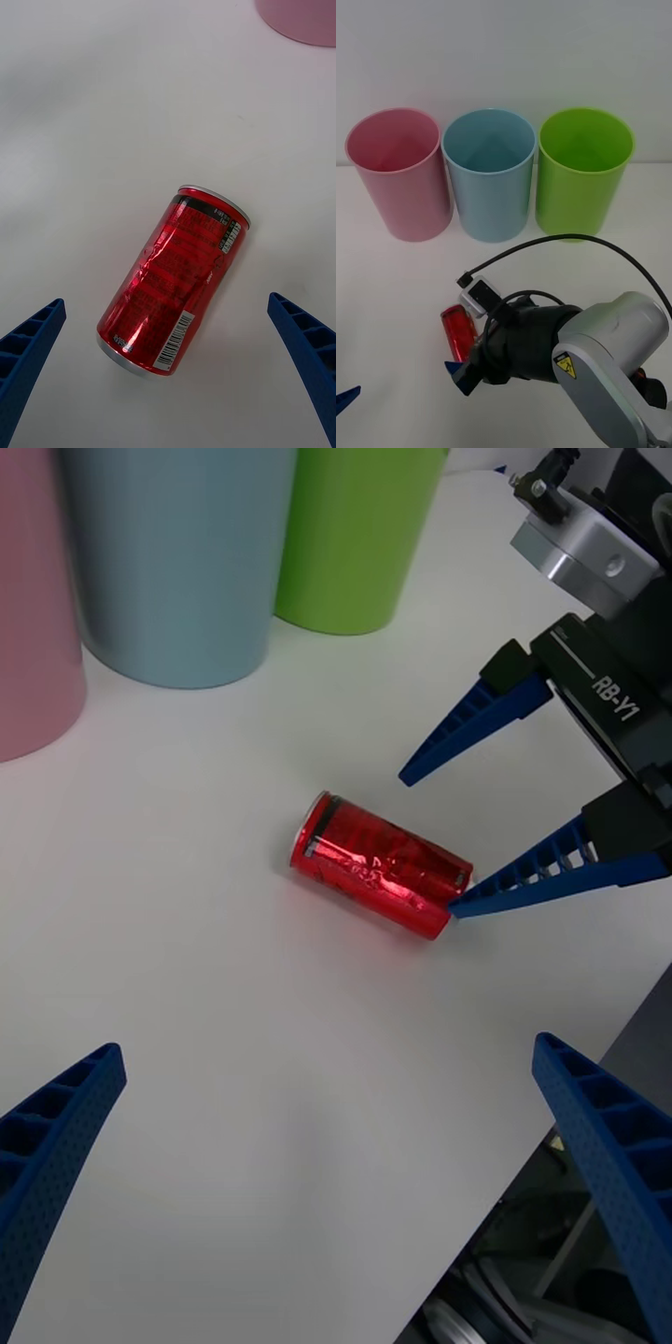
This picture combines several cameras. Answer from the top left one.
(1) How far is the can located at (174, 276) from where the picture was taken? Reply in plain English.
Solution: I'd estimate 5.8 in.
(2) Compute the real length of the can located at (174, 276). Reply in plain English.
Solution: Best guess, 4.2 in.
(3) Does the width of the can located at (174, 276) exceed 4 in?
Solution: no
